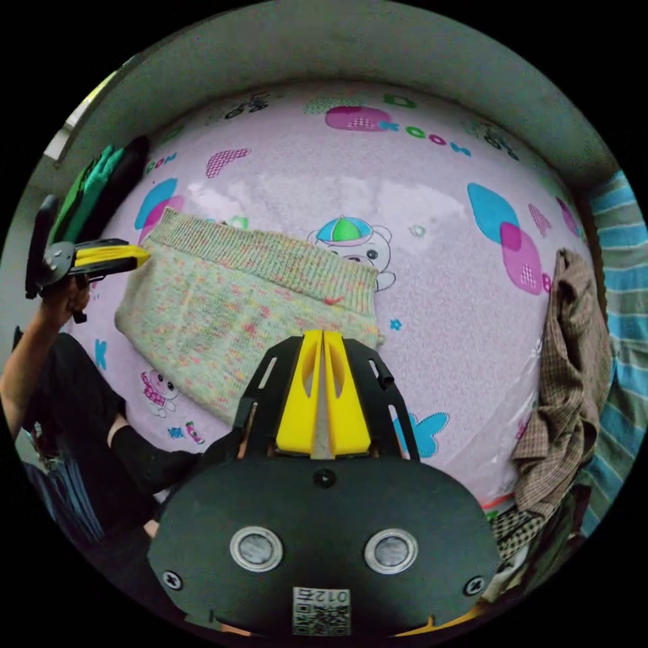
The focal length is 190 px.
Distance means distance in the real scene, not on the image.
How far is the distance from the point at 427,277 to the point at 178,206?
16.34 inches

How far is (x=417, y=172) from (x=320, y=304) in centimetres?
25.6

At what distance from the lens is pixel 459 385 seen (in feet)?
0.649

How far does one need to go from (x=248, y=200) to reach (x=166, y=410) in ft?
1.132

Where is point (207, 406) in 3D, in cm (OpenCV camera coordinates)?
(-14.2, 9.3, 19.5)

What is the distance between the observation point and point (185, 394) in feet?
0.691

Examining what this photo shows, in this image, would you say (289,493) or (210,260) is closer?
(289,493)

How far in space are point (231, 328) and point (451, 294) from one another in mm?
265

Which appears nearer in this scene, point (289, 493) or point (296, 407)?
point (289, 493)

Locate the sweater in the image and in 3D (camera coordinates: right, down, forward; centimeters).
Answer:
[235,303], at (-10.1, -3.1, 20.3)

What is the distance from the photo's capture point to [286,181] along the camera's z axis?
218mm

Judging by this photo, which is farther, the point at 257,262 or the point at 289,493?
the point at 257,262

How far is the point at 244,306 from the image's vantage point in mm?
202

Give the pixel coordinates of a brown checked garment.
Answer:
(566, 378)

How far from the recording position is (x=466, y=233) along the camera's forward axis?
0.199m

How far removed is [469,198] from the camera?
0.199m

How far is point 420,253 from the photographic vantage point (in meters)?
0.203

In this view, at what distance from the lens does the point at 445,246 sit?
20.1cm

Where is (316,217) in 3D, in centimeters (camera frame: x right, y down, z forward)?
(-0.9, -14.2, 21.3)
